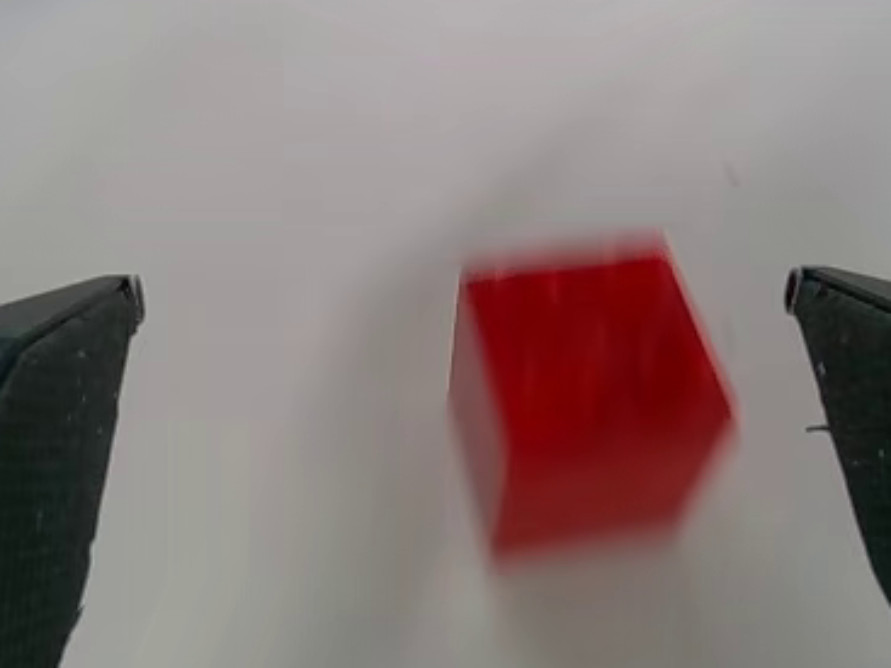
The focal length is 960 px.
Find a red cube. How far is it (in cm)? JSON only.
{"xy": [588, 385], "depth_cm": 13.1}
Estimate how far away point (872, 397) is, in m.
0.088
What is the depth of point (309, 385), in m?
0.171
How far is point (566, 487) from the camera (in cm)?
13.4
